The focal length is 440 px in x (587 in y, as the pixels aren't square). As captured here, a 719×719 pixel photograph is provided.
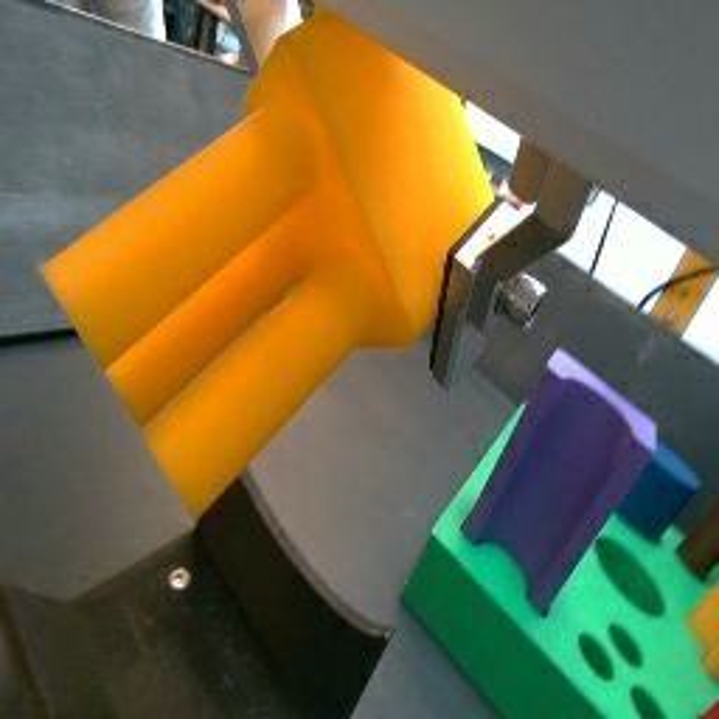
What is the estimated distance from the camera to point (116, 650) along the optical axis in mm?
204

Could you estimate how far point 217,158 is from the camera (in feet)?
0.316

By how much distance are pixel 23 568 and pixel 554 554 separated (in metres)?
0.286

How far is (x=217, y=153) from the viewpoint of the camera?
97mm

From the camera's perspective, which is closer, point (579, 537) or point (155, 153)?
point (579, 537)

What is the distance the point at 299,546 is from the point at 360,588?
46 mm

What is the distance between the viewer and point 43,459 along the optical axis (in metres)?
0.261

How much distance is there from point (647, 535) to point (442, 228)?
1.153ft

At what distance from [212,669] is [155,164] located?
335mm

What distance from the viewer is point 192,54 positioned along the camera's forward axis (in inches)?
17.97

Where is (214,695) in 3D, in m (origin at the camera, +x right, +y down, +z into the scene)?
(-0.065, 0.120, 0.207)

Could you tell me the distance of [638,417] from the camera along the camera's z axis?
0.775ft

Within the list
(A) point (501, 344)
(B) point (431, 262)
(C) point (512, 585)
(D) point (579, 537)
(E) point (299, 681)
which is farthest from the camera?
(A) point (501, 344)

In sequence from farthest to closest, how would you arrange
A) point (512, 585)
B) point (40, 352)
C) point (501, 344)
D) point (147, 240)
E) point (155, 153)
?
point (501, 344) → point (155, 153) → point (40, 352) → point (512, 585) → point (147, 240)

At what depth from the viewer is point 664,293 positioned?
0.528m

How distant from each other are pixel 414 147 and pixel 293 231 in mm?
37

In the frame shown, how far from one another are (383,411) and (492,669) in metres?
0.210

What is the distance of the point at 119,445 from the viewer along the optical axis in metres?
0.289

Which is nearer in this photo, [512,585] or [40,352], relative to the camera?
[512,585]

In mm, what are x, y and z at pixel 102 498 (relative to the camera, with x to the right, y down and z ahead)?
(-149, 62, 260)

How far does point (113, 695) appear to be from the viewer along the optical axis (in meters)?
0.192

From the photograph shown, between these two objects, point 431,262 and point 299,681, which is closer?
point 431,262

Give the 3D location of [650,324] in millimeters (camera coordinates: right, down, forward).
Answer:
(325, -29, 473)
